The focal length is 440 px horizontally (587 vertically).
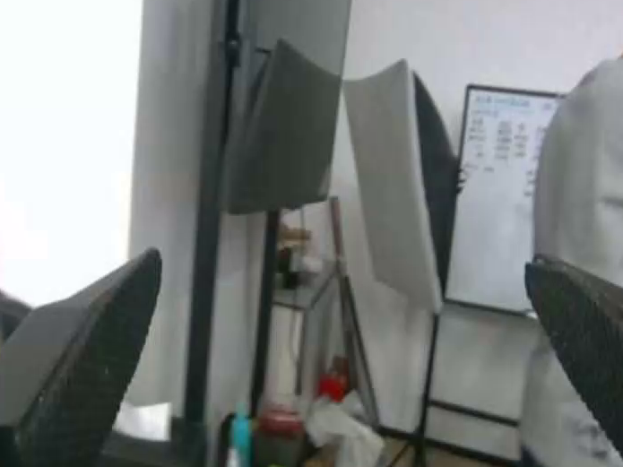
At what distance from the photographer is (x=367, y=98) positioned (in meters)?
1.646

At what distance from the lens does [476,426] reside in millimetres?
2649

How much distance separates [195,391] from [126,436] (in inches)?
7.97

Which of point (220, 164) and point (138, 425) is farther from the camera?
point (220, 164)

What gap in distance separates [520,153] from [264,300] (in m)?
1.583

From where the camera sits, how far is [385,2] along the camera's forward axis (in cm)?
282.4

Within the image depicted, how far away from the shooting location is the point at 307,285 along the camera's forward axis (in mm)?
2039

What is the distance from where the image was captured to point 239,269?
1.216m

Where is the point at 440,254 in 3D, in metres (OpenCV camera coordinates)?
(0.472, 0.059, 1.582)

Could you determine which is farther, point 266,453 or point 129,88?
point 266,453

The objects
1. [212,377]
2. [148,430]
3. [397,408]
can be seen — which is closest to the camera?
[148,430]

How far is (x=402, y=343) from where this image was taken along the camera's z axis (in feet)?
9.584

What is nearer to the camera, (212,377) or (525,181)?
(212,377)

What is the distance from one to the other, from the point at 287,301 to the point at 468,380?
1428 millimetres

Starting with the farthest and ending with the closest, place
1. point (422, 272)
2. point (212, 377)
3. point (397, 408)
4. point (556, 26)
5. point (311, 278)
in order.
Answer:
point (397, 408) > point (556, 26) > point (311, 278) > point (422, 272) > point (212, 377)

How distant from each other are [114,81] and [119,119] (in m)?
0.048

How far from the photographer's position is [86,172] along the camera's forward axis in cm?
76.3

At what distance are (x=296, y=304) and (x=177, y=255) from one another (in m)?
0.951

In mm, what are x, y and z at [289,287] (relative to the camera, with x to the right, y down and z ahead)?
(-93, 185, 1949)

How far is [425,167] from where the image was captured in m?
1.503

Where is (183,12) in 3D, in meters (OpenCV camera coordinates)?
(-0.249, -0.322, 0.862)

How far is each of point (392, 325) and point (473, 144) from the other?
1.089 meters

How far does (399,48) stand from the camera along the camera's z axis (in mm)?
2828
